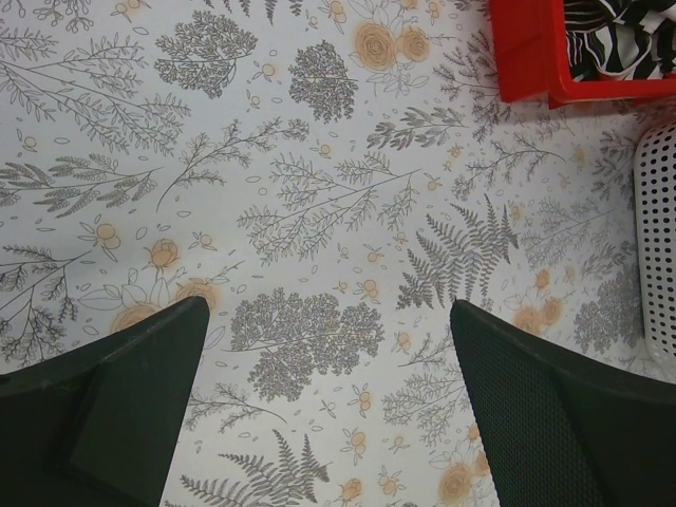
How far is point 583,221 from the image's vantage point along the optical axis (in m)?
0.460

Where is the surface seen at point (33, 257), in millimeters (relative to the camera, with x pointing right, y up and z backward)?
(-183, 0, -252)

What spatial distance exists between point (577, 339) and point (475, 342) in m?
0.421

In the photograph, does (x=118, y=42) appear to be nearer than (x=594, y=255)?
Yes

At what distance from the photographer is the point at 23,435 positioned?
63 mm

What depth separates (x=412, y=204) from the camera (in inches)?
14.39

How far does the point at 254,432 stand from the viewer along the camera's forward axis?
31.5cm

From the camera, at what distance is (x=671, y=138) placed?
435 mm

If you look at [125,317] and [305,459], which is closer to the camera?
[125,317]

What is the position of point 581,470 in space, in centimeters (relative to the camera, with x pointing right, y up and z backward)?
(4.4, -3.7, -7.2)

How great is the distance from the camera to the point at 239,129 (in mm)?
301

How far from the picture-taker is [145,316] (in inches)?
11.02

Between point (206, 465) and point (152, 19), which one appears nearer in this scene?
point (152, 19)

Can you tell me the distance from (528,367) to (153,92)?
28.1 centimetres

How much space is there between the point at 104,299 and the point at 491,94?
378 millimetres

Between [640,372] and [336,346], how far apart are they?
434 millimetres

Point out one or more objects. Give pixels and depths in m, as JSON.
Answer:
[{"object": "floral covering", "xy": [329, 318], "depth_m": 0.337}, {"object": "red bin", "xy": [528, 63], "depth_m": 0.358}]

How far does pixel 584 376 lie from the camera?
7.8 cm
